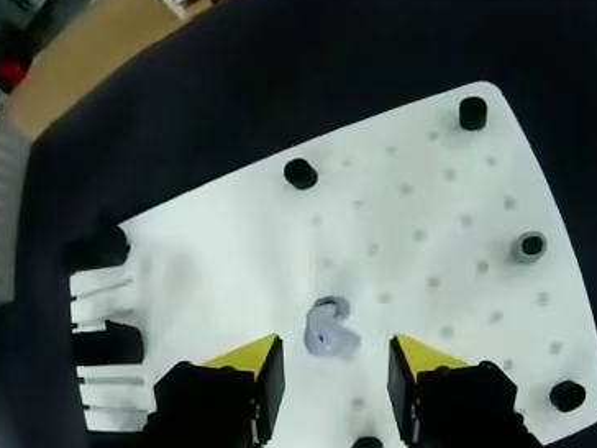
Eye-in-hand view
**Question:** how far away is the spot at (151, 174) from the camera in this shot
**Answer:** Estimated at 217 millimetres.

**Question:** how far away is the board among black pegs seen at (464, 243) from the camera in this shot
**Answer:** Estimated at 125 millimetres.

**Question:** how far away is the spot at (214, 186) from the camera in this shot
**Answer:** Estimated at 183 millimetres.

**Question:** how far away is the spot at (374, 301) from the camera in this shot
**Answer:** Estimated at 134 millimetres.

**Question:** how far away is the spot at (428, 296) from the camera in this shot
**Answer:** Estimated at 125 millimetres.

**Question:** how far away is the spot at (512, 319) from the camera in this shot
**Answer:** Estimated at 110 millimetres.

